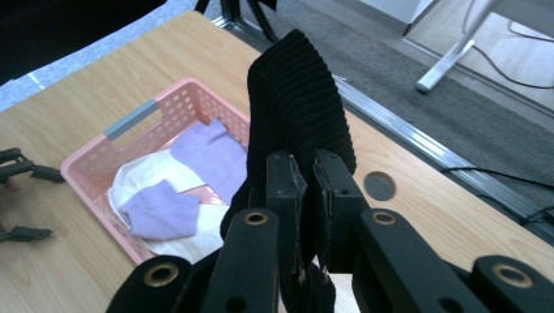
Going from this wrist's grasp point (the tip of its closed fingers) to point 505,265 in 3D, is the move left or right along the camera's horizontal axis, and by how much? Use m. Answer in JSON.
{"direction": "right", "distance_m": 0.035}

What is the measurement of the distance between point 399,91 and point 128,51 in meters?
1.171

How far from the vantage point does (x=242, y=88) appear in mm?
519

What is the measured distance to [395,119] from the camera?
122.3 cm

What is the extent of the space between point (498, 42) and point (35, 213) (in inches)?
78.58

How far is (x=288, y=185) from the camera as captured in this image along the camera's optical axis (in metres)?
0.080

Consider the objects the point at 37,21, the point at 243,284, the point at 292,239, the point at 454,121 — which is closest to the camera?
the point at 243,284

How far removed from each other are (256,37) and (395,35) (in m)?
0.749

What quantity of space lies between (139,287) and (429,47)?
5.802 feet

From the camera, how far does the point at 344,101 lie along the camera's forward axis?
1293 millimetres

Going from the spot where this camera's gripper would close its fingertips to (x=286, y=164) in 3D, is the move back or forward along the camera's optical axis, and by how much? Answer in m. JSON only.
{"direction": "back", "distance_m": 0.021}

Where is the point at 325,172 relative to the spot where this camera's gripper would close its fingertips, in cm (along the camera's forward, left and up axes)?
(-2.7, -0.6, 0.2)

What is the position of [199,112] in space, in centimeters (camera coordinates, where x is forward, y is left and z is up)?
(46.3, 12.6, 7.1)

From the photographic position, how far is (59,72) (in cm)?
133.8

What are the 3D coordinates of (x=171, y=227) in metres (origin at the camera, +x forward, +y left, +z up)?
(0.376, 0.139, -0.095)

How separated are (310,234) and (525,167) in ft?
4.788

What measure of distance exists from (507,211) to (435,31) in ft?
3.366

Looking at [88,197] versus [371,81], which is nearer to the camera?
[88,197]

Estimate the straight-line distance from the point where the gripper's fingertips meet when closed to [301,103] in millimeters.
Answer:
28

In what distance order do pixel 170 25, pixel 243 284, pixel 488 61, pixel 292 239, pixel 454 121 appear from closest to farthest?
pixel 243 284, pixel 292 239, pixel 170 25, pixel 454 121, pixel 488 61

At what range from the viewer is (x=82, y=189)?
33.0 cm

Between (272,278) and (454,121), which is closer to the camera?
(272,278)

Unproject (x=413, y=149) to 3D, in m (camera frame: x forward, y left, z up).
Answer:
(1.170, -0.566, 0.028)

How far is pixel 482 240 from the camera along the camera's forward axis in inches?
15.48

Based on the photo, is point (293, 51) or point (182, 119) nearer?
point (293, 51)

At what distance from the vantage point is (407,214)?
0.408 meters

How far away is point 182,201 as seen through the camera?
1.303 ft
